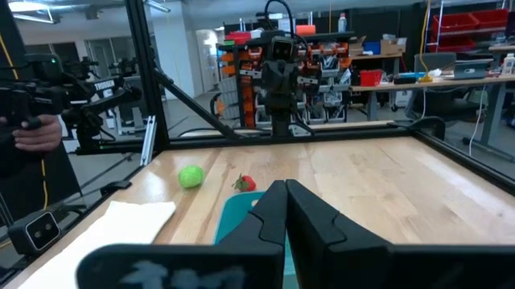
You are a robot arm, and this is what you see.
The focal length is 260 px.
Sideways direction to move the gripper away from the strawberry located at (244, 185)? Return JSON.
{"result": "right"}

From the camera's viewpoint, is the green ball to the left of the gripper? Return JSON.
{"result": true}

Would the gripper's fingertips stop short of the strawberry located at (244, 185) on a forward move of 80 cm? Return JSON.
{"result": false}

